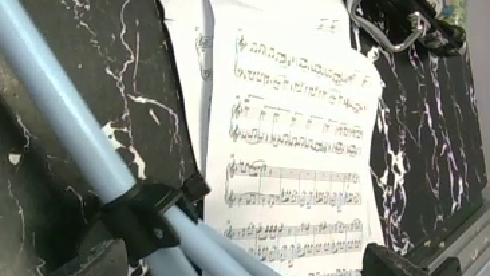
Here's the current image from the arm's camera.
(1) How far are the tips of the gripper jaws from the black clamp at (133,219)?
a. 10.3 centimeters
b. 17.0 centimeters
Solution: a.
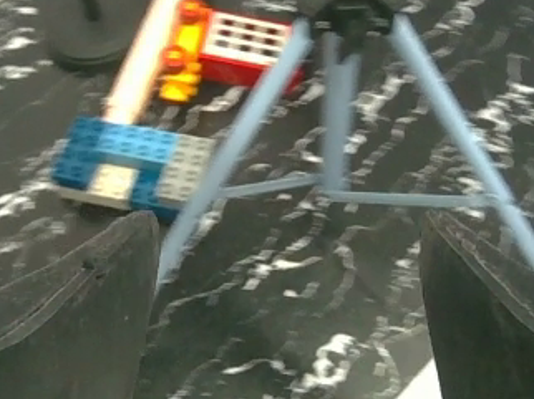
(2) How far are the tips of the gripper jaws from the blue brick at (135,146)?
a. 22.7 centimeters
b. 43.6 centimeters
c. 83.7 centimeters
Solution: b.
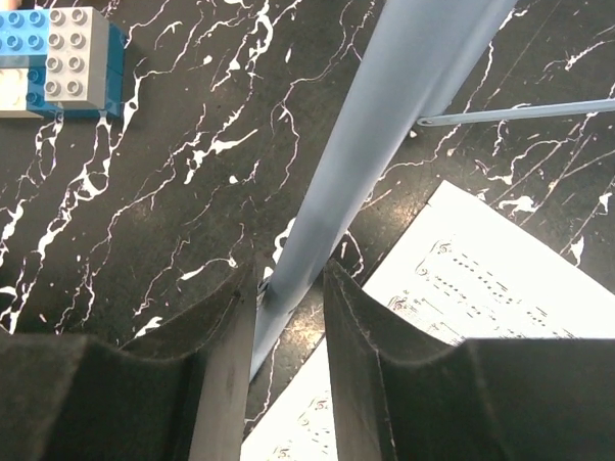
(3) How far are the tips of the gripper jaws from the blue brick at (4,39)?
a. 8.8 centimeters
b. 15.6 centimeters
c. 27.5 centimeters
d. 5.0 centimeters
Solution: c.
